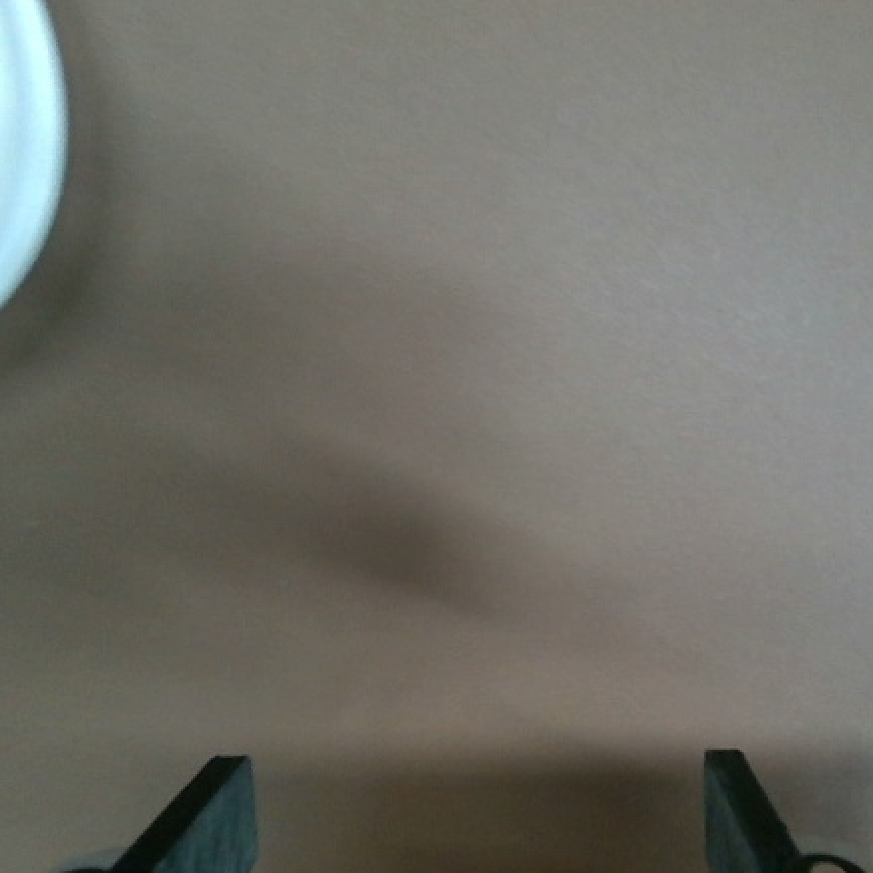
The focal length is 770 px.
Input: What is the separation between the fingertips and the white curved strip at pixel 14,164 in mm? Tell me briefly.
Output: Estimated at 180mm.
